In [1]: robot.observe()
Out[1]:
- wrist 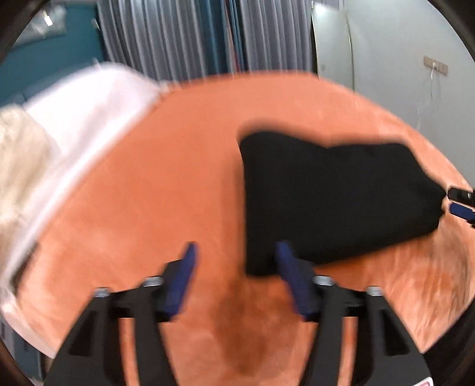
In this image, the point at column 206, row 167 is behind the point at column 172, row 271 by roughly 9 inches.
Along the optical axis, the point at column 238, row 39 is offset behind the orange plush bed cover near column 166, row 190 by 42 inches.
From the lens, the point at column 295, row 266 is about 3 inches away.
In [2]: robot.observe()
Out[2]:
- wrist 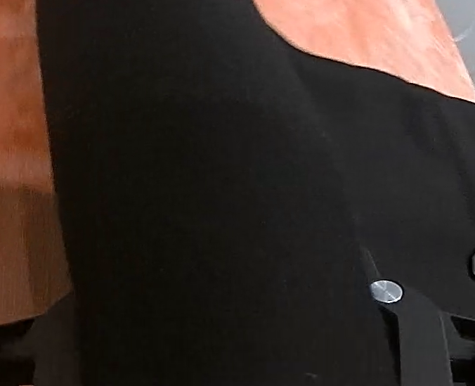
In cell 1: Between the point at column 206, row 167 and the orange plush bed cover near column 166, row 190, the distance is 3 inches.
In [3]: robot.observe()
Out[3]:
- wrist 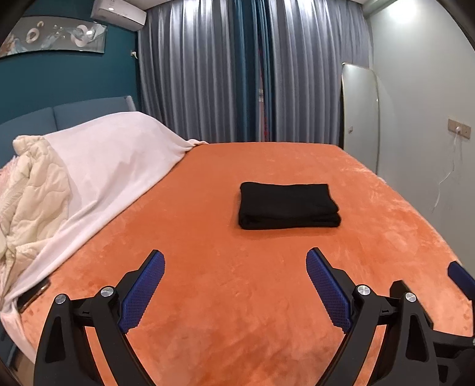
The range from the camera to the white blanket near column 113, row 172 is 25 inches.
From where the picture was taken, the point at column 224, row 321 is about 11 inches away.
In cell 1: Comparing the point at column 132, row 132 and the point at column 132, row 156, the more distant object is the point at column 132, row 132.
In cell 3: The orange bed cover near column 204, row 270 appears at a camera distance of 15 inches.
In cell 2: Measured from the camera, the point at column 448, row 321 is 3 inches away.
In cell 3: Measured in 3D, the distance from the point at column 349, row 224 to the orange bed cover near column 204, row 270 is 17 inches.
